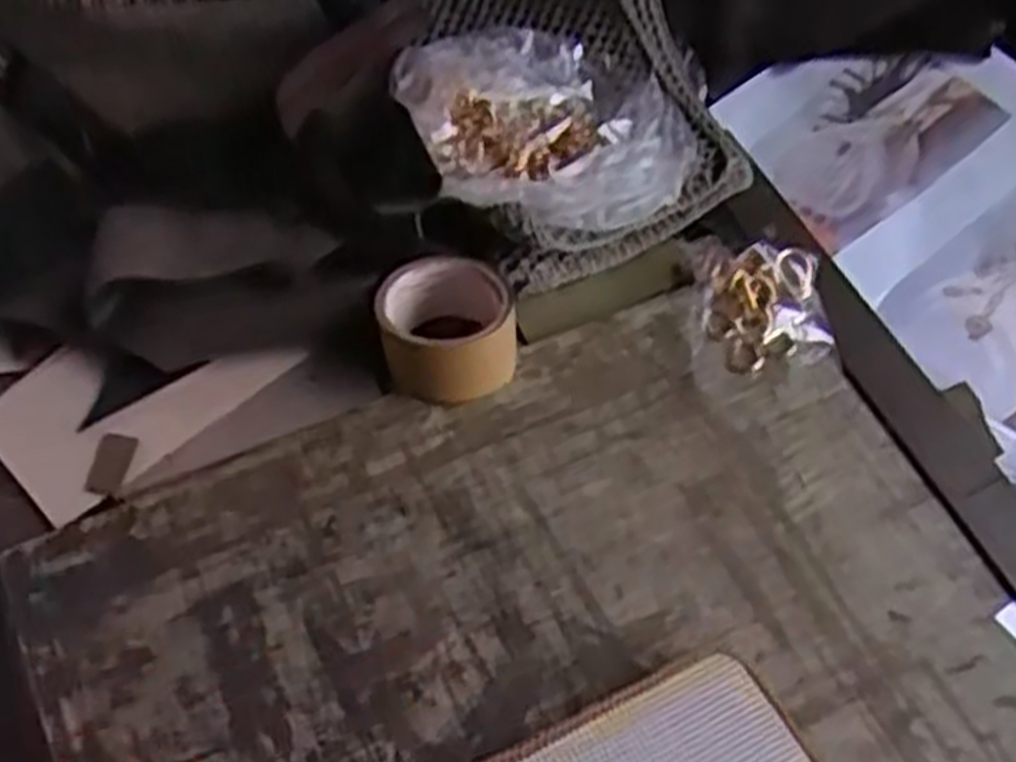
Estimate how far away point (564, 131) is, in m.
0.787
